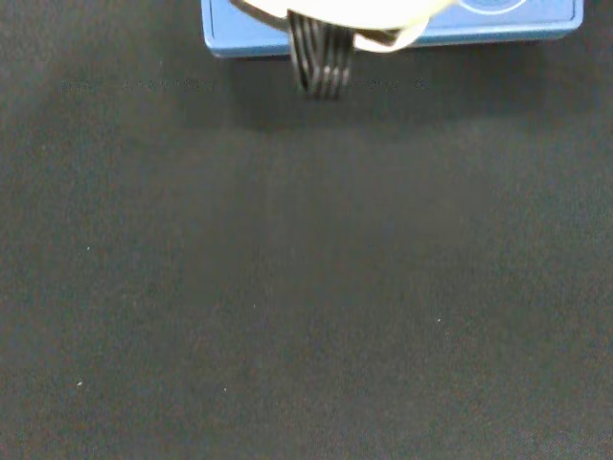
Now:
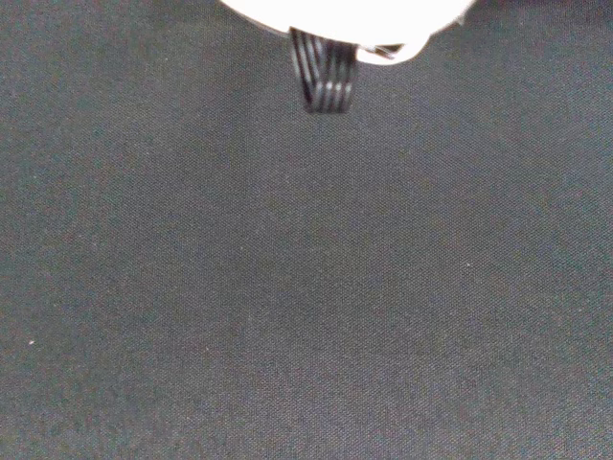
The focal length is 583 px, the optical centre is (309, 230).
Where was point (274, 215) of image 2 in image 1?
[281, 279]
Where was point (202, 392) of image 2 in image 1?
[221, 427]
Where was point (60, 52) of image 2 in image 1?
[112, 150]
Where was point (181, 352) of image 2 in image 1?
[204, 392]
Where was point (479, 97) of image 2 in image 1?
[443, 186]
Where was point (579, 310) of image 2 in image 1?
[529, 357]
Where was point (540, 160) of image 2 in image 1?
[493, 236]
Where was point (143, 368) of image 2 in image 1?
[172, 406]
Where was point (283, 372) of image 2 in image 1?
[289, 409]
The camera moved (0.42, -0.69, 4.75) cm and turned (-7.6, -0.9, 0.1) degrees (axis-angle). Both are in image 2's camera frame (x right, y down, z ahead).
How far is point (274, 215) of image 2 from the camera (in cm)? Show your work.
Match in image 1: (281, 279)
Lens distortion: small
Without the rotation = (281, 279) rotated by (7.6, 0.9, -0.1) degrees = (290, 202)
Shift in x = 290 − 274 = 16 px
Pixels from centre = 290 − 309 = -19 px
Depth = (focal length × move right − pixels from centre × move ahead) ÷ shift = (583 × 0.42 − (-19) × 4.75) ÷ 16 = (244.86 − (-90.25)) ÷ 16 = 335.11 ÷ 16 = 20.9 cm
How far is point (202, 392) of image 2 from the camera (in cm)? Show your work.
Match in image 1: (221, 427)
Lens distortion: small
Without the rotation = (221, 427) rotated by (7.6, 0.9, -0.1) degrees = (234, 344)
Shift in y = 344 − 392 = -48 px
Pixels from centre = 344 − 230 = 114 px
Depth = (focal length × move down − pixels from centre × move ahead) ÷ shift = (583 × (-0.69) − 114 × 4.75) ÷ (-48) = (-402.27 − 541.5) ÷ (-48) = -943.77 ÷ (-48) = 19.7 cm
